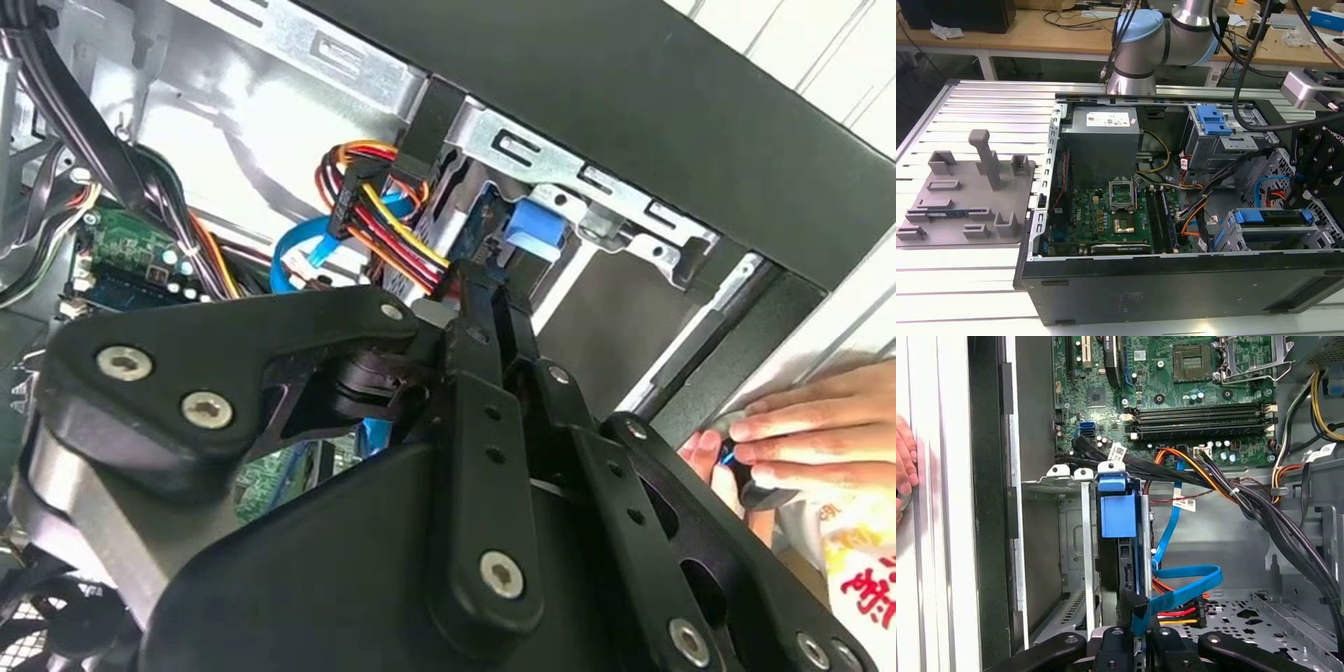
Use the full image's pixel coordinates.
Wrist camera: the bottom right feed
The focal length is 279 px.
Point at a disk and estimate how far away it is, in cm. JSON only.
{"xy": [1119, 511], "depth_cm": 17.5}
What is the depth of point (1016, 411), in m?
0.17
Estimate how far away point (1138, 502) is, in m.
0.18
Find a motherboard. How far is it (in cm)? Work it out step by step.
Location: (1176, 378)
Edges: (1055, 401), (1274, 401)
Size in the image = 1274 - 1055 = 219 px
Real size ≈ 24.2 cm
Depth = focal length × real size / size in the image = 279 × 24.2 / 219 = 30.8 cm
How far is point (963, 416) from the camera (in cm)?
35.0
